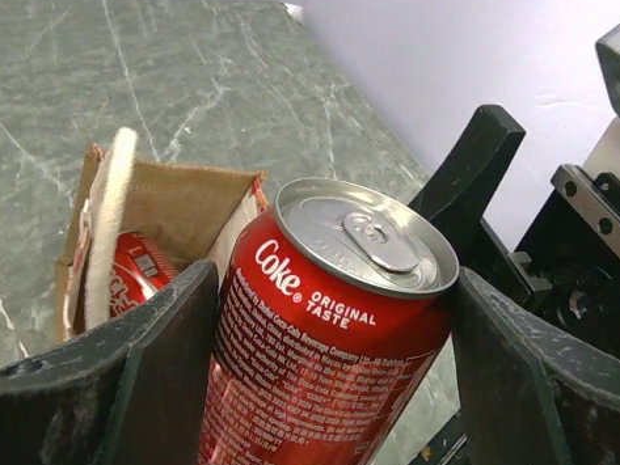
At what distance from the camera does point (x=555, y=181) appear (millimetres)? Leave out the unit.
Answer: 189
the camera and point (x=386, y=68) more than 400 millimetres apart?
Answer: yes
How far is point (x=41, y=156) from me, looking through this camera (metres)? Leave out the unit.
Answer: 0.522
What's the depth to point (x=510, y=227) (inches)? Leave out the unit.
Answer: 31.0
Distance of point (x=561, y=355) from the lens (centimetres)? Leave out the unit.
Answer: 8.5
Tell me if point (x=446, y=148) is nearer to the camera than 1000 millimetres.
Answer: yes
